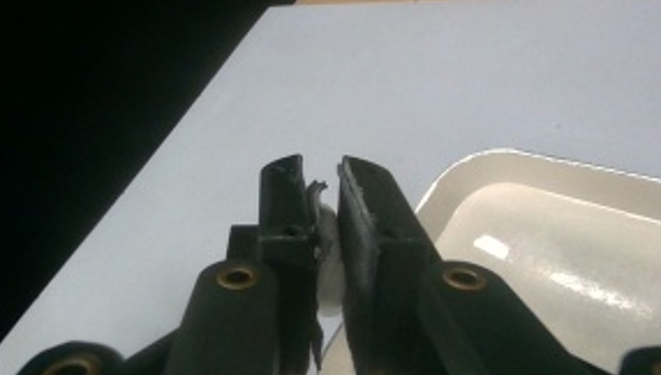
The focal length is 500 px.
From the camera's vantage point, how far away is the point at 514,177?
0.821ft

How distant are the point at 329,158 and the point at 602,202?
166 mm

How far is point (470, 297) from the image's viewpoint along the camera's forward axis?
2.79 inches

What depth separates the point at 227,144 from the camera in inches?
16.75

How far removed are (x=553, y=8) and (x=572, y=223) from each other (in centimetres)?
14.8

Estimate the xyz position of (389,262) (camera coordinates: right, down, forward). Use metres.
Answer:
(0.009, 0.011, 0.079)

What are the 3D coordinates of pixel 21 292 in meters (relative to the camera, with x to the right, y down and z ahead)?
(-0.633, 0.217, 0.969)

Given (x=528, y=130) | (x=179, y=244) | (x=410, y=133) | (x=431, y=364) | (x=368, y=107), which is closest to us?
(x=431, y=364)

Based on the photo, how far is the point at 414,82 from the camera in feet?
1.11

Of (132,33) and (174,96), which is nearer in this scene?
(132,33)

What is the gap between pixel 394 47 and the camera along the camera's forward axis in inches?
14.71

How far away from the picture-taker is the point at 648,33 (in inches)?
10.42

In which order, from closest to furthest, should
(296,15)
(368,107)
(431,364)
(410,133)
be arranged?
(431,364) → (410,133) → (368,107) → (296,15)

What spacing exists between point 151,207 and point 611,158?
0.35 meters

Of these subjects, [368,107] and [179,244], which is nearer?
[368,107]

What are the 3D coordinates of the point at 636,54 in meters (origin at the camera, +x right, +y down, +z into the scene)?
(0.148, -0.065, 0.261)

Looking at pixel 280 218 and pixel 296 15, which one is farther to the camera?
pixel 296 15

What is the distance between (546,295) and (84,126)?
0.92 meters

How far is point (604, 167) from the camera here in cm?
21.6

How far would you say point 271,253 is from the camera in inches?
3.15

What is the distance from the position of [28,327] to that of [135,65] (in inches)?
24.94

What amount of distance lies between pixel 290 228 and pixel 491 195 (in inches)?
7.62

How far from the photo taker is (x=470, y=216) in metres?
0.26
